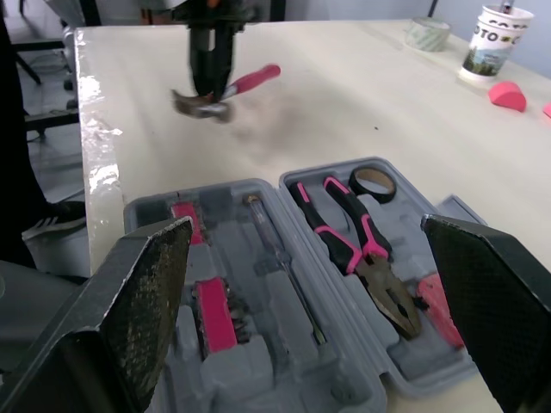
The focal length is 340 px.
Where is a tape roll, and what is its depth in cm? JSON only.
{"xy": [427, 34], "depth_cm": 65.6}
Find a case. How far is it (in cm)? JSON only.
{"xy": [280, 372], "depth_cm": 19.4}
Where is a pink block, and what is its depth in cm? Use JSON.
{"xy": [505, 95], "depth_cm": 50.3}
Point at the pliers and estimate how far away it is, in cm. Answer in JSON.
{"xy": [368, 262], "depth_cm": 24.8}
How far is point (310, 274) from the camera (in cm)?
23.4
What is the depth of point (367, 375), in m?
0.188
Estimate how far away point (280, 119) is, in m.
0.424
